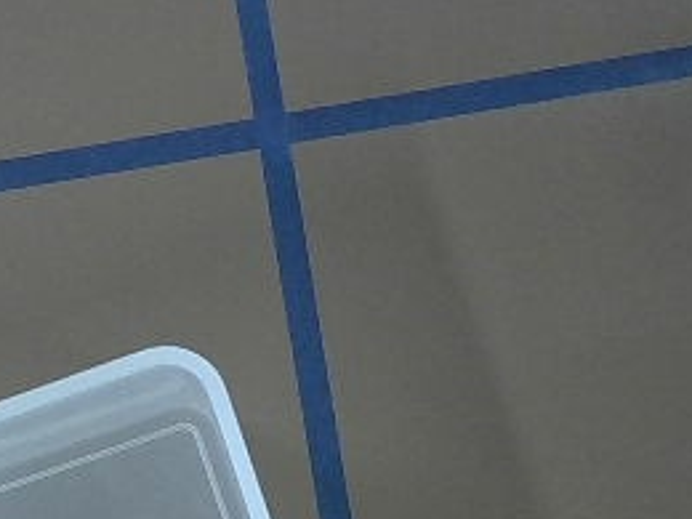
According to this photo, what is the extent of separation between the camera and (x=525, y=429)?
39.0 cm

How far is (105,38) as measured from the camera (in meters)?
0.40

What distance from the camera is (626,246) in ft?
1.31

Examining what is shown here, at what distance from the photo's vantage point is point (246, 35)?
1.320ft

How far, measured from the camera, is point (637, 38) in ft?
1.34

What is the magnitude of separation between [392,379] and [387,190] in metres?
0.06

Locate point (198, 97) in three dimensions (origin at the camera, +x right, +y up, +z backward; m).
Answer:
(-0.047, 0.052, -0.399)

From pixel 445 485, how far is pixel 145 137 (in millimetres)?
146

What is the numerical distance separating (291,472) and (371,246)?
2.98 inches

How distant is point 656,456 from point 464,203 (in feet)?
0.32

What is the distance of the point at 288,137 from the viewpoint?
39.9 centimetres

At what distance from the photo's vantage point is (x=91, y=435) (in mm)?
379

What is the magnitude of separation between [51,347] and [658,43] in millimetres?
215

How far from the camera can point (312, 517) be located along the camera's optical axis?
382 millimetres

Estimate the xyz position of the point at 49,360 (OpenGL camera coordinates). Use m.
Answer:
(-0.094, -0.032, -0.385)

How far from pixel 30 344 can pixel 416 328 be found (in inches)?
4.81

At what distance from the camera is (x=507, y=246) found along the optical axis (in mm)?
398

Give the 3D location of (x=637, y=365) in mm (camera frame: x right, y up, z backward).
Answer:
(91, -34, -395)
